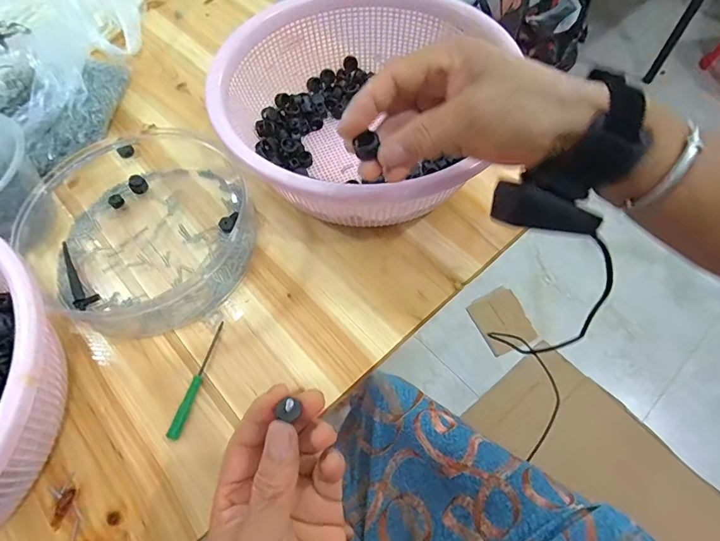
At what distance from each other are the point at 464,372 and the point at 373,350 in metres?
0.84

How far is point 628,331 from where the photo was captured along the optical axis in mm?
1168

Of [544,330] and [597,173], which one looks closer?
[597,173]

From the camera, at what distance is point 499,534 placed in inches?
18.31

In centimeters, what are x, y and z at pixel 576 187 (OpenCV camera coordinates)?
(14.2, -5.5, 27.5)

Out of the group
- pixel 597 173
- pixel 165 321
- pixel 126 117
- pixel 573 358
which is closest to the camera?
pixel 597 173

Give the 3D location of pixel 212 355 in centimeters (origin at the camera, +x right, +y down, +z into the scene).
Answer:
(-12.6, 7.3, 35.8)

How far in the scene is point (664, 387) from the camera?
1.14 metres

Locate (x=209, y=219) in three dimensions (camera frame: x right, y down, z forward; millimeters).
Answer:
(-152, -51, 423)

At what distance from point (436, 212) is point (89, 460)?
1.206 feet

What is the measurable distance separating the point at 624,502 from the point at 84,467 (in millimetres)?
1199

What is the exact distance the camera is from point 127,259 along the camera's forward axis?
40.7 centimetres

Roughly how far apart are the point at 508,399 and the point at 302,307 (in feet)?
2.40

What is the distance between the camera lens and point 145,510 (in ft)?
1.00

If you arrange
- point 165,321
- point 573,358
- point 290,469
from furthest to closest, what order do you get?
1. point 573,358
2. point 165,321
3. point 290,469

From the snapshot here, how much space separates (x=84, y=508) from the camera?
30.6 cm

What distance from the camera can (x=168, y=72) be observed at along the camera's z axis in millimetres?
547

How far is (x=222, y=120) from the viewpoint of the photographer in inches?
13.68

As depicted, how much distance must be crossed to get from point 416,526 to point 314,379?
1.027 ft

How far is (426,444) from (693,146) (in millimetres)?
467

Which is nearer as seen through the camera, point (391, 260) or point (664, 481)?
point (391, 260)

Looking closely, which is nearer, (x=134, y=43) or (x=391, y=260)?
(x=391, y=260)

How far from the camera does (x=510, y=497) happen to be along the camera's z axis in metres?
0.49
